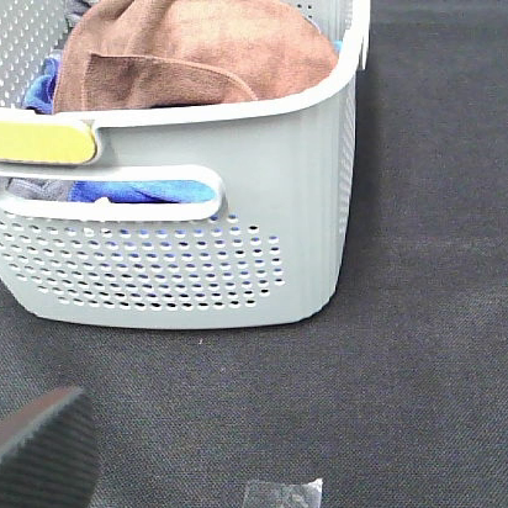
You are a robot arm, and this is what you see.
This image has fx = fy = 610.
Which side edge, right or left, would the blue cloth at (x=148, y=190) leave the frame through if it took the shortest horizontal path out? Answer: left
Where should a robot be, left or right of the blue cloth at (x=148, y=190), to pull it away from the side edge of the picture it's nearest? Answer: right
